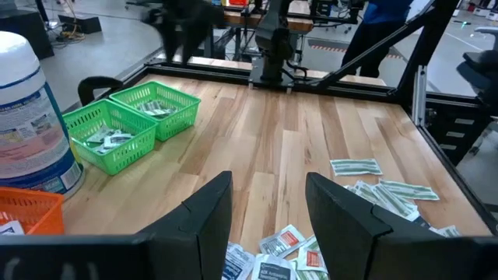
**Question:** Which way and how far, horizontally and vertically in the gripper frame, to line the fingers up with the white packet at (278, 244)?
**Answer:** 2.7 cm to the right / 18.4 cm down

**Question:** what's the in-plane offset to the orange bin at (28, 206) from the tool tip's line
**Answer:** 28.9 cm to the left / 12.7 cm down

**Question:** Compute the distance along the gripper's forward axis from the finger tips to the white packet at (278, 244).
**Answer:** approximately 17.0 cm

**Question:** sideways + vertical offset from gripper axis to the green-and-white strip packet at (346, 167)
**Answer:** 16.6 cm to the right / 14.7 cm down

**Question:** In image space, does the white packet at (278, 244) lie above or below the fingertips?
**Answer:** below

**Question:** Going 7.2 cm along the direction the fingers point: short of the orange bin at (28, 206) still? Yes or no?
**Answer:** yes

